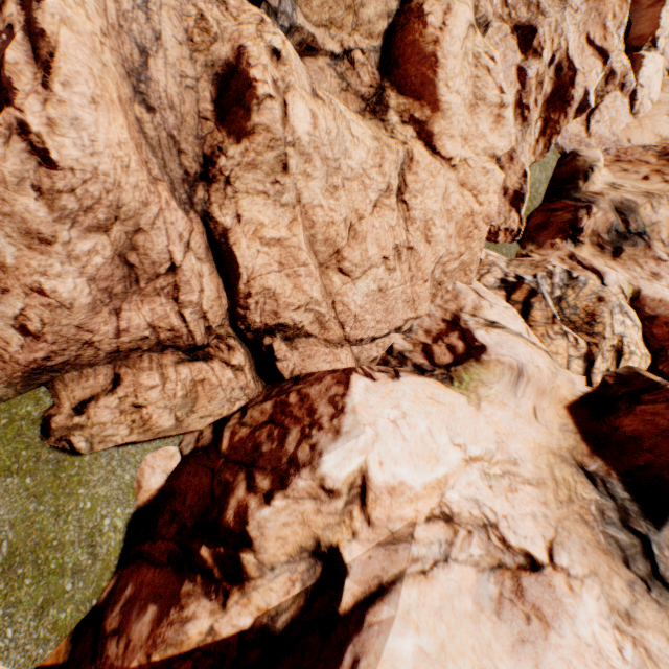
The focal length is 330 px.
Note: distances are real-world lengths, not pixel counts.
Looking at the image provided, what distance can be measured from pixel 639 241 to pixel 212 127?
11.4 m

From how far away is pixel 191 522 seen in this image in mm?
4730

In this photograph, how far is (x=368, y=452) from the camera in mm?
4414

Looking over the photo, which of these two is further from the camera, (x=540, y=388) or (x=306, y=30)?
(x=540, y=388)

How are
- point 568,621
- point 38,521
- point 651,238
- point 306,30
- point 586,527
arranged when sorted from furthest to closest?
1. point 651,238
2. point 306,30
3. point 586,527
4. point 38,521
5. point 568,621

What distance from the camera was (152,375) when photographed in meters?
5.41

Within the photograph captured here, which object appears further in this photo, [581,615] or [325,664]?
[581,615]

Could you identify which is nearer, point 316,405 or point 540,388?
point 316,405

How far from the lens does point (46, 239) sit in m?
4.06

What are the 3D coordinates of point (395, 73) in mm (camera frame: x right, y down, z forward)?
(1178, -5025, 6445)

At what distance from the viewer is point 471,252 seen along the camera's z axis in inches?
297

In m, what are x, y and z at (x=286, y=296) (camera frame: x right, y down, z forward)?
(-0.85, -0.68, 6.00)

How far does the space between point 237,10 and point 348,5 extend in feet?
6.97

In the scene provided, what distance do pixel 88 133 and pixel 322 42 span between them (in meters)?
4.52

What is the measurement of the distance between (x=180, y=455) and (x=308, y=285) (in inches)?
144

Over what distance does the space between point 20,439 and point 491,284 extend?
9671 mm

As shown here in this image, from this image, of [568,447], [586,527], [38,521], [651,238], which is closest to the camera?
[38,521]

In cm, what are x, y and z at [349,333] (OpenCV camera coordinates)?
(31, -1, 681)

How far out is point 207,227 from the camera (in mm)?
5590

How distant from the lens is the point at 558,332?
7.75 metres

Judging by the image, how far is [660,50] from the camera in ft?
39.4

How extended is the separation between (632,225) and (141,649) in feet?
46.5

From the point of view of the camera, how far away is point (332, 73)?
20.7 feet
